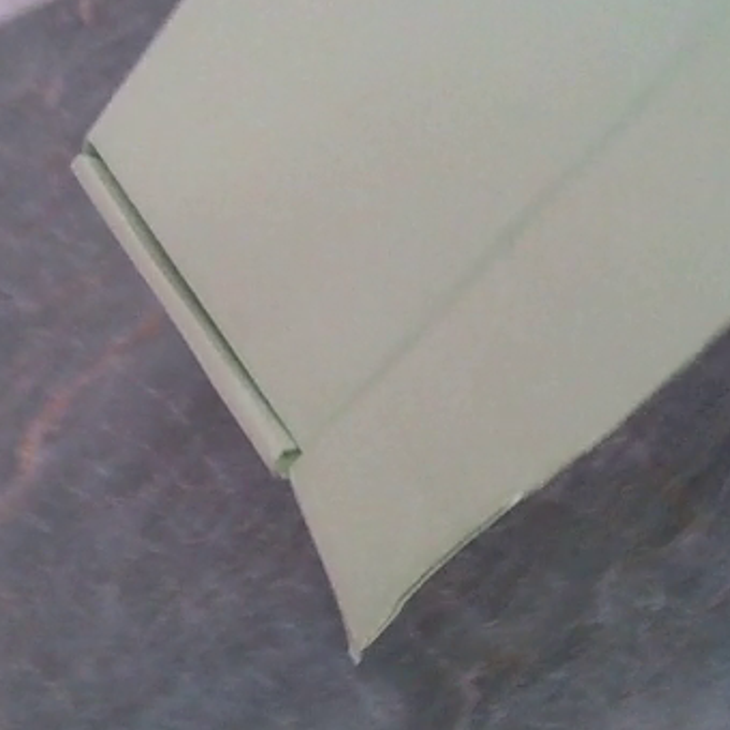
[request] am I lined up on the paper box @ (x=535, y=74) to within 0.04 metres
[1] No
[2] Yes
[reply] [1]
